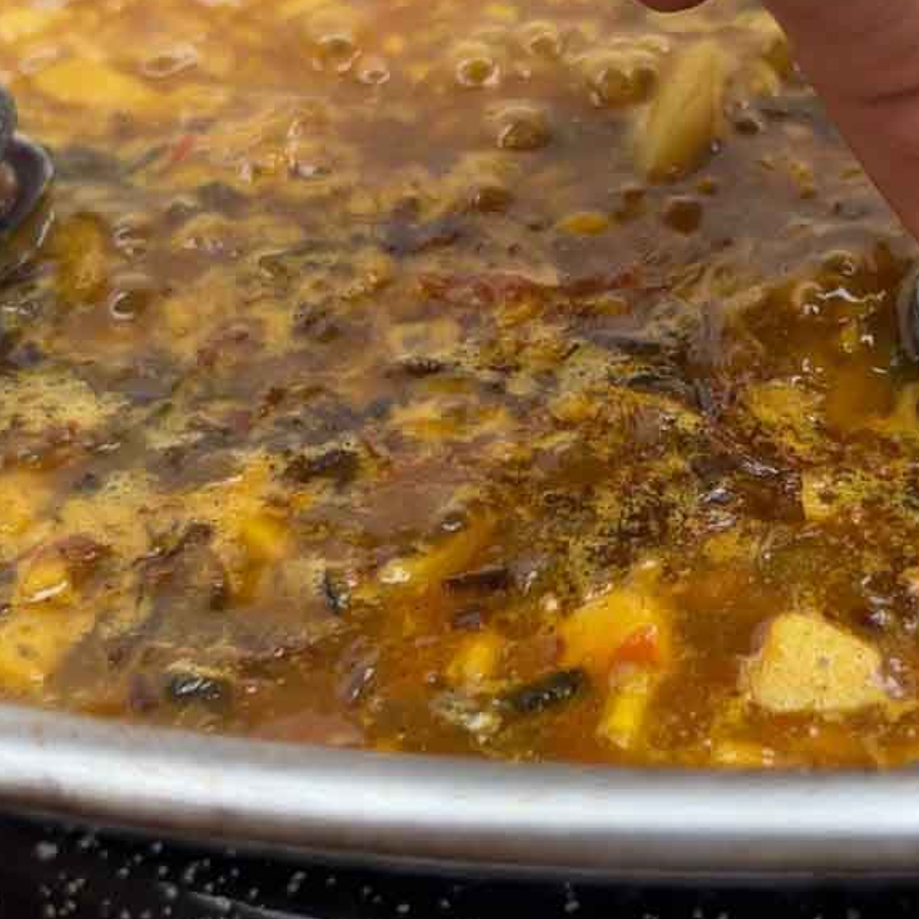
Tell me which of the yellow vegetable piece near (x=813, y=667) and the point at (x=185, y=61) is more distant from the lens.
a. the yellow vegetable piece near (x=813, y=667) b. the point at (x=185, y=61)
b
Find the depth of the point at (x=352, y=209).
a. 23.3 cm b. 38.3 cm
a
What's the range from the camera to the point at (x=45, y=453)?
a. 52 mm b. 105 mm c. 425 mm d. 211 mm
d
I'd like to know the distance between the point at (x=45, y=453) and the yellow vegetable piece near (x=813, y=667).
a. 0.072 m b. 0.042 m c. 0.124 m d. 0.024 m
a
